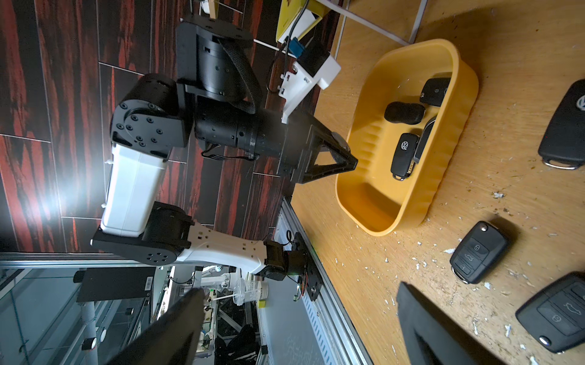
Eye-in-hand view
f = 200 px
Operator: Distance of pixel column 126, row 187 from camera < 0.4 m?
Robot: Yes
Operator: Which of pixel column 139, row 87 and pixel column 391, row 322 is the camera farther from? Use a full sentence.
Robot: Of pixel column 139, row 87 and pixel column 391, row 322, the one with the larger depth is pixel column 391, row 322.
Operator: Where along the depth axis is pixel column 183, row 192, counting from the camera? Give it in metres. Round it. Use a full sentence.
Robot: The z-distance from the camera to pixel column 183, row 192 is 0.73 m.
